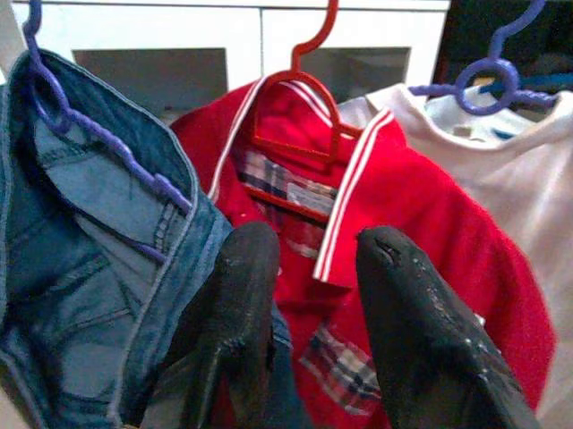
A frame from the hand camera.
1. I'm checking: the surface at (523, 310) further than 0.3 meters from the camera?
No
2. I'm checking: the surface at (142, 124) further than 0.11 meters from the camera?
Yes
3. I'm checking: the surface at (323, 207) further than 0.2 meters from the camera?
Yes
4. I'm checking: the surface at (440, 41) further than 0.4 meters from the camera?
Yes
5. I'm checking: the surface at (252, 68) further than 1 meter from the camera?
No
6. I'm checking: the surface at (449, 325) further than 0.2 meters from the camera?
No
